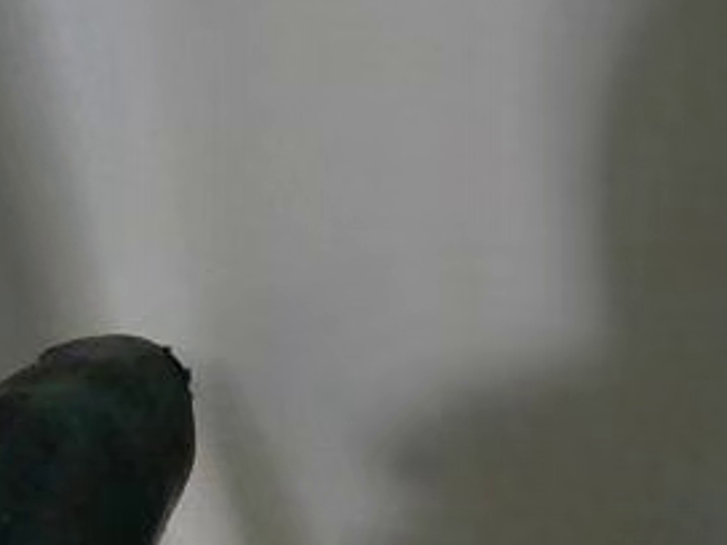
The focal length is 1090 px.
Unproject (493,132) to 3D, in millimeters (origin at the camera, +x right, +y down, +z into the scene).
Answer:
(13, -13, 105)

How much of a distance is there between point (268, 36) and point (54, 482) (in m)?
0.050

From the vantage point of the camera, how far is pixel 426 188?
11.0 centimetres

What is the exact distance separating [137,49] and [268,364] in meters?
0.037

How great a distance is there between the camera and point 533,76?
0.100m

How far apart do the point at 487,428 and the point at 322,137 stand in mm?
38

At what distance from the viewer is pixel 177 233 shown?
0.118 meters

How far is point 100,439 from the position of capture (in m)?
0.082

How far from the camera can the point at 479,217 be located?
0.360 ft

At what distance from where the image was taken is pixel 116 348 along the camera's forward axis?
0.325ft

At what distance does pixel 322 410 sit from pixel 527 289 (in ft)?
0.097

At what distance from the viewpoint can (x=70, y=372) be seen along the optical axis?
0.287ft

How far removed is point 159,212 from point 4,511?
0.174 ft

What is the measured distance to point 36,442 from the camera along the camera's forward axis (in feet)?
0.248

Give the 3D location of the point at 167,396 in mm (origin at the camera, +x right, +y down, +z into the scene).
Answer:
(-17, 11, 99)

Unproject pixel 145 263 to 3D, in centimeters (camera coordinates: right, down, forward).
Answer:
(-2.3, -0.1, 12.1)

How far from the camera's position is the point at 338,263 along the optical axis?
11.6 centimetres
